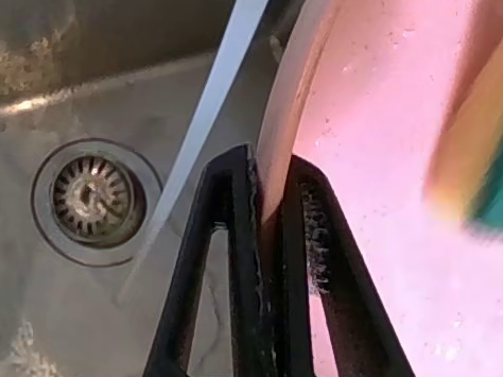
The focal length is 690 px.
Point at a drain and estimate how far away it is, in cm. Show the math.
Pixel: (98, 187)
Edges: (66, 256), (116, 143)
Apparent span = √((116 - 66)² + (256 - 143)²) = 124 px
Actual span ≈ 11.6 cm
Depth = focal length × actual span / apparent span = 690 × 11.6 / 124 = 64.5 cm
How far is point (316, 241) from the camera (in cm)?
11.2
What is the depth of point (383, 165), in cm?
15.7
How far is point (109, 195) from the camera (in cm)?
62.5
